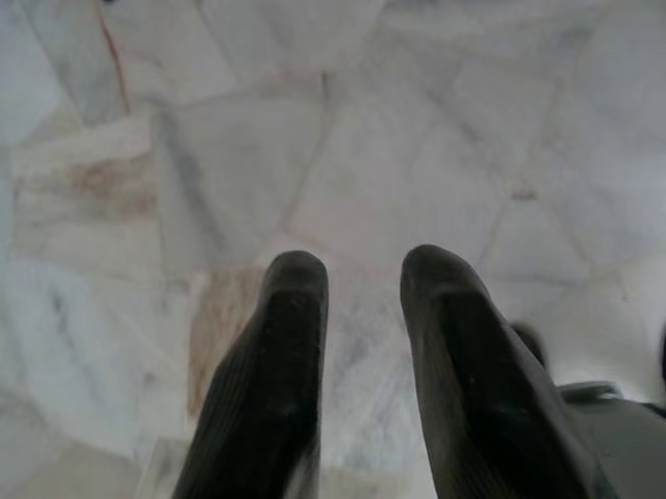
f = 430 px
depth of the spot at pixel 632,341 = 0.600 m.
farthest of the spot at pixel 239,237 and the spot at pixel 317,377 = The spot at pixel 239,237.
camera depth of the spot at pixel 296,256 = 0.097 m.
